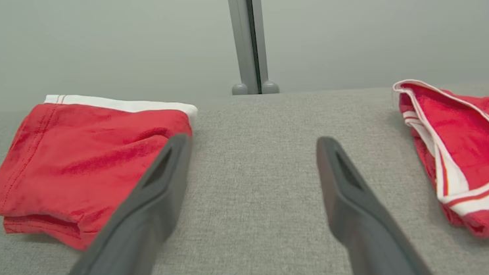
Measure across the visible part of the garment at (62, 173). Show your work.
Actual size ~ 15.1 cm
Edge pixels: (9, 232), (130, 101)
Size in the image = sqrt((130 - 9)**2 + (232 - 101)**2) = 178 px
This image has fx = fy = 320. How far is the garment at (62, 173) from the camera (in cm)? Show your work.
Distance from the camera = focal length * actual size / size in the image = 320 * 15.1 / 178 = 27.1 cm
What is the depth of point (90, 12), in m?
0.70
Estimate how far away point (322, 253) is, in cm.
22.2
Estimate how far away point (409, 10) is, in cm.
61.3
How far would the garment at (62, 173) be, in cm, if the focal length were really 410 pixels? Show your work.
Distance from the camera = focal length * actual size / size in the image = 410 * 15.1 / 178 = 34.8 cm
